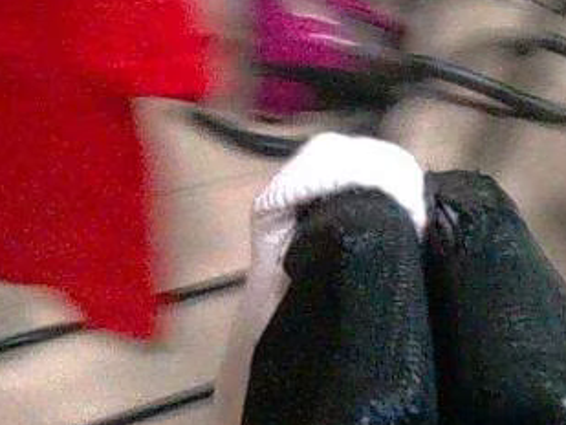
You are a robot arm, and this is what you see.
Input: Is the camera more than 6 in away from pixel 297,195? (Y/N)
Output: N
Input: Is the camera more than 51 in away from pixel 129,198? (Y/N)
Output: N
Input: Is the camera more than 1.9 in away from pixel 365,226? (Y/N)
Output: Y
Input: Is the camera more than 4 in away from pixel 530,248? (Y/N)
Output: N
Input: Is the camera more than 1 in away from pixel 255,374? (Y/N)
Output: Y
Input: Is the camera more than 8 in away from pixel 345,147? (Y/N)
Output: N
